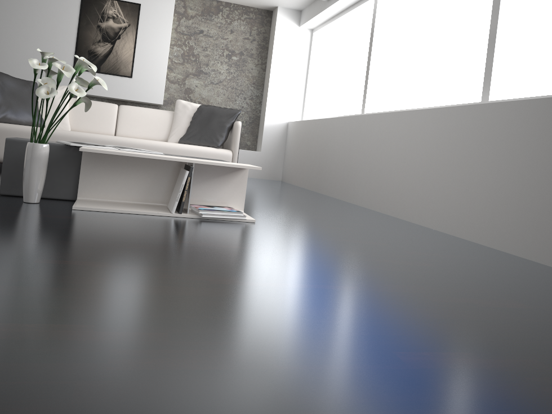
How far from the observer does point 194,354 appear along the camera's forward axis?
3.31 ft

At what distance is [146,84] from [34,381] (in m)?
6.19

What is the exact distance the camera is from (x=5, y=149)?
2.68 metres

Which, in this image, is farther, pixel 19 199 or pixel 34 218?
pixel 19 199

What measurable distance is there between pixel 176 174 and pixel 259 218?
1.85 ft

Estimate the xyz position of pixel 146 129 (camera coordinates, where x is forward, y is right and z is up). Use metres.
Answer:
(4.88, -1.29, 0.77)

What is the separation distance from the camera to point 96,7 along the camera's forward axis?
624 cm

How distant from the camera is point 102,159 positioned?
2.80 metres

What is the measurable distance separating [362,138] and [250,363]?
13.0 feet

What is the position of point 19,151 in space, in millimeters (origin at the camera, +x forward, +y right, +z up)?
(2701, -1404, 303)

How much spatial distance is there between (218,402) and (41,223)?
1555 mm

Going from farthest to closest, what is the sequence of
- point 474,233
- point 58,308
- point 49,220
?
point 474,233 > point 49,220 > point 58,308

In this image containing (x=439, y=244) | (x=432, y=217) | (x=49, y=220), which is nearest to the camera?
(x=49, y=220)

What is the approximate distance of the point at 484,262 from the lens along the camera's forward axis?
243cm

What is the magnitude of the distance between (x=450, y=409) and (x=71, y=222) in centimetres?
177

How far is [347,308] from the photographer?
1425 mm

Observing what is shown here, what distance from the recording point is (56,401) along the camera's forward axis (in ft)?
2.56

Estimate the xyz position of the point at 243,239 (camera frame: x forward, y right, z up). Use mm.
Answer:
(2290, -148, -144)

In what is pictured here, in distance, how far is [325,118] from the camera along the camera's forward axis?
20.7ft

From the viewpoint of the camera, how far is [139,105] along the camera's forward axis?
683cm

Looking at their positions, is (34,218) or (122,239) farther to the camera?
(34,218)

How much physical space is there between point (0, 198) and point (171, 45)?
4.78 meters

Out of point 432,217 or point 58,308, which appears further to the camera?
point 432,217
